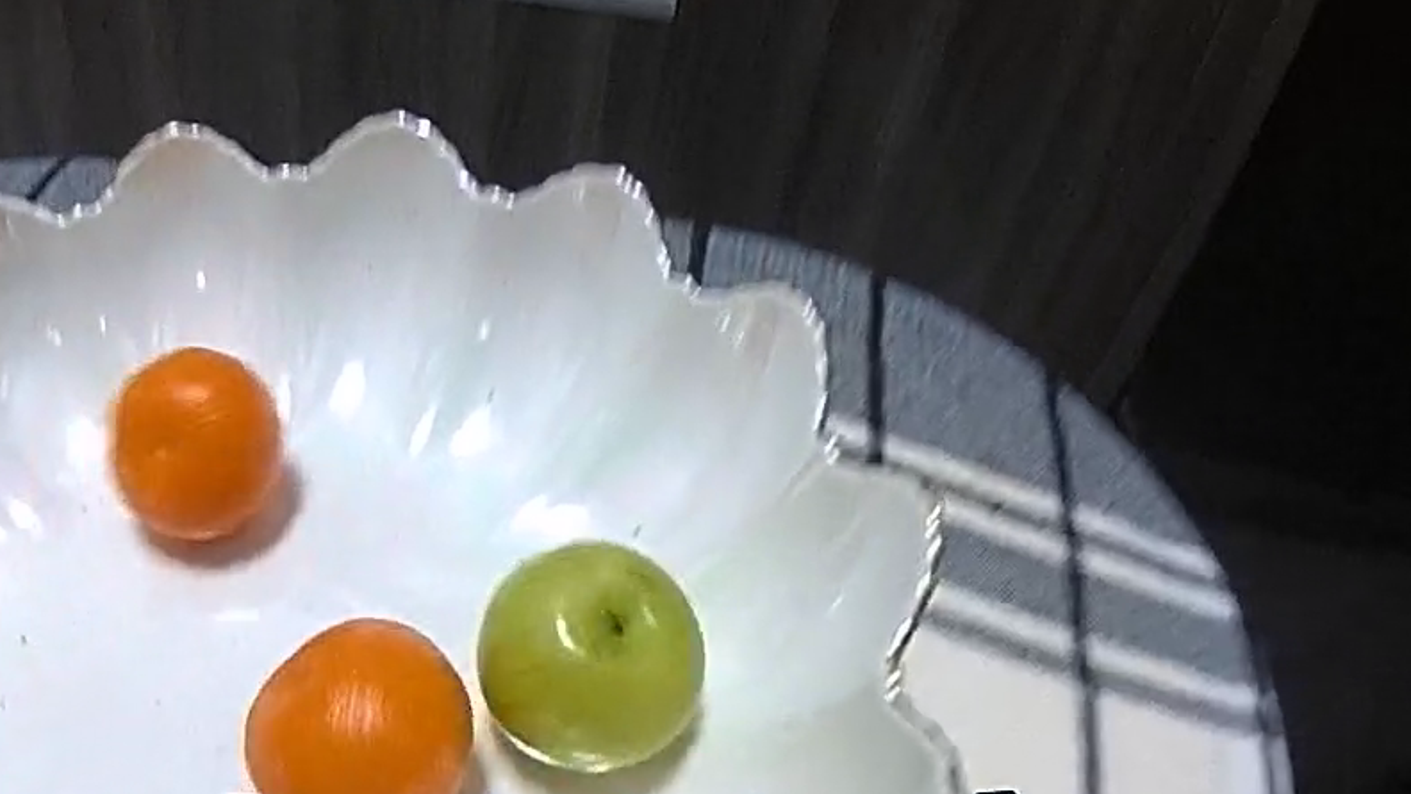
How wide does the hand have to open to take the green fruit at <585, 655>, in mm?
46mm.
